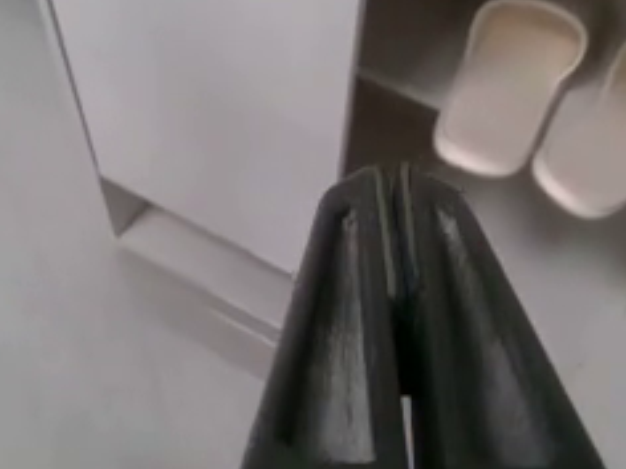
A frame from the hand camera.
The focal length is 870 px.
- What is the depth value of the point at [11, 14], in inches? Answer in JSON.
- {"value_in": 48.5}
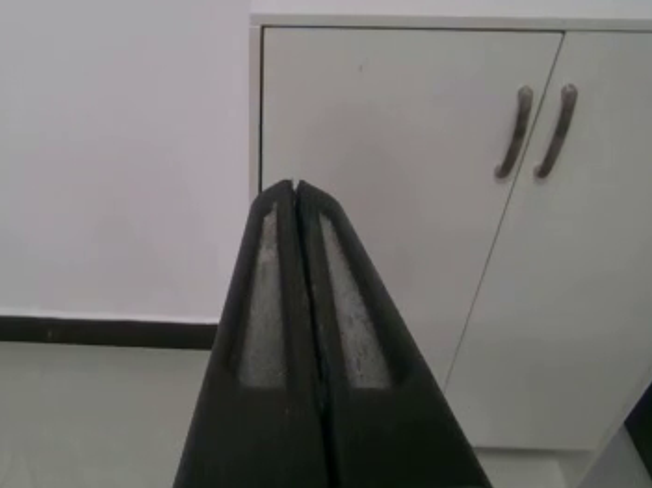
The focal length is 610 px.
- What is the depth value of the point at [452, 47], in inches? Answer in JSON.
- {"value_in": 22.3}
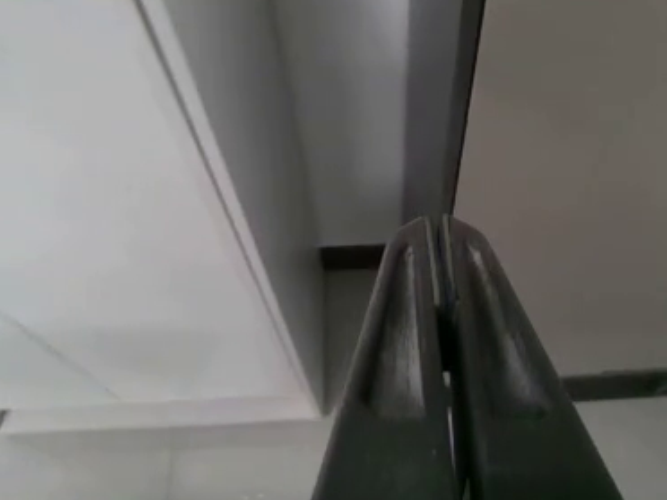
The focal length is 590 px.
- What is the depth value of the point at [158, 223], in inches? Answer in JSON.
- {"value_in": 19.7}
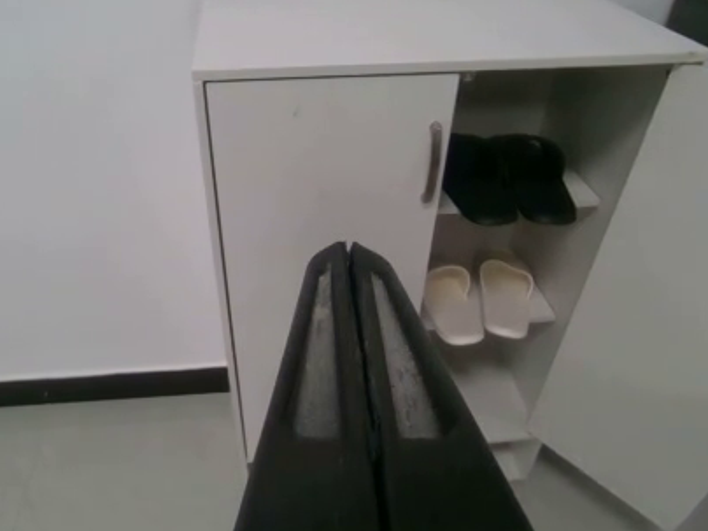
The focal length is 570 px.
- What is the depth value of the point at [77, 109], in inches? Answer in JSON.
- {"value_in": 33.9}
